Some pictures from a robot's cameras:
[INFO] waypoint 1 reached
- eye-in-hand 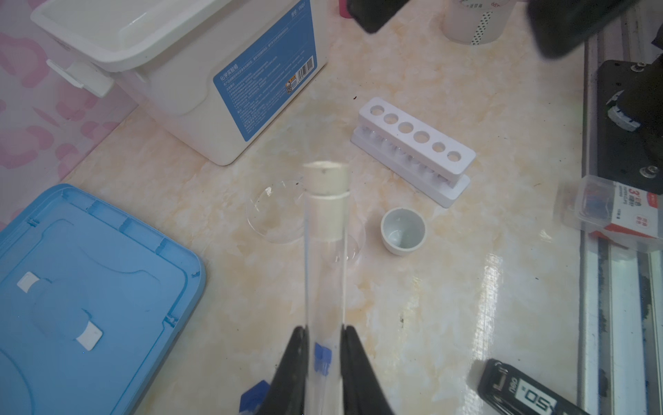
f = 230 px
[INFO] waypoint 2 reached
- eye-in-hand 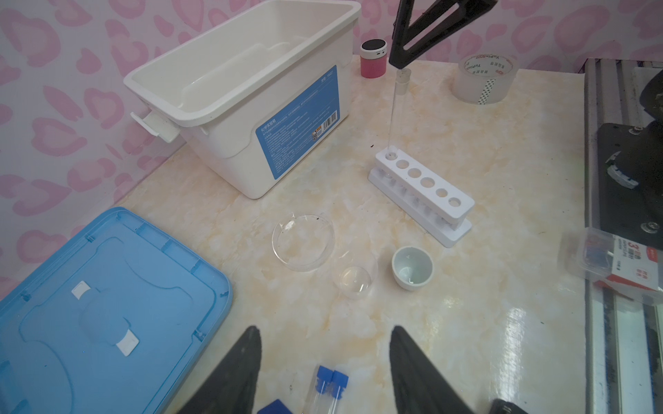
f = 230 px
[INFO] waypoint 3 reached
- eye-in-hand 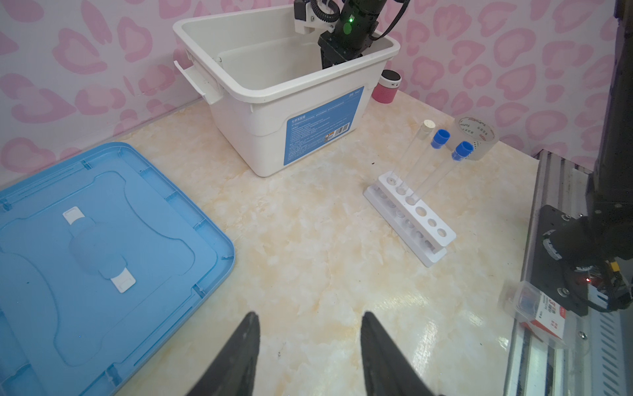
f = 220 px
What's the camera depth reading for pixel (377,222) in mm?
That's 386 mm.

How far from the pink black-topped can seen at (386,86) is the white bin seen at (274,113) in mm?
I'd say 401 mm.

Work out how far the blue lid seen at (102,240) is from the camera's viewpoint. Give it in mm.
Estimated at 312 mm.

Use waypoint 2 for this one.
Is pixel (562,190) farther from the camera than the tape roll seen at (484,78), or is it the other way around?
The tape roll seen at (484,78) lies farther out.

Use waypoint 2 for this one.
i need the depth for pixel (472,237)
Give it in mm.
The depth is 302 mm.

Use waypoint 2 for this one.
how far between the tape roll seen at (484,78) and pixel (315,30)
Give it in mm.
Estimated: 319 mm.

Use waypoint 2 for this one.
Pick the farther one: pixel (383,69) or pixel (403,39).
Pixel (383,69) is farther.

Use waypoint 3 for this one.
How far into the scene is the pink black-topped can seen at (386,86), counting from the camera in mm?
570 mm or so.

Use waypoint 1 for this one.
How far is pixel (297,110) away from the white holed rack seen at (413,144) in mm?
Estimated: 206 mm.

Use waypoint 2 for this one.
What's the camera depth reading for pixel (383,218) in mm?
Pixel (383,218) sits about 340 mm away.

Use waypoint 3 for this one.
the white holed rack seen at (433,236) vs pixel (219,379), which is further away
The white holed rack seen at (433,236) is the more distant one.

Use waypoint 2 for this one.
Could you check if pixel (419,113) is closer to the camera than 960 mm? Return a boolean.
True

